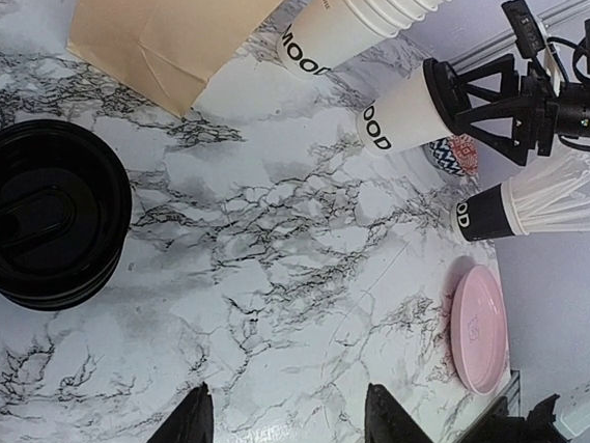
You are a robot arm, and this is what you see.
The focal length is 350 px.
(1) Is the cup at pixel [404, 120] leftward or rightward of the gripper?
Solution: Right
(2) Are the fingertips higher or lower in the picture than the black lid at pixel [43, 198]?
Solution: Lower
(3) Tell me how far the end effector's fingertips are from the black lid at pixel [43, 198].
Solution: 15.0 cm
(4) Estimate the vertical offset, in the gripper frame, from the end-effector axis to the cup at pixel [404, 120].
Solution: Up by 4.0 cm
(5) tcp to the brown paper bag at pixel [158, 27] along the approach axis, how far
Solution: 14.7 cm
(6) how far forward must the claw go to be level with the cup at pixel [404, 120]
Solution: 29.9 cm
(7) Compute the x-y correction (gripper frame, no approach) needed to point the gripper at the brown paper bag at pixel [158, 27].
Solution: Left by 7.8 cm and up by 11.8 cm
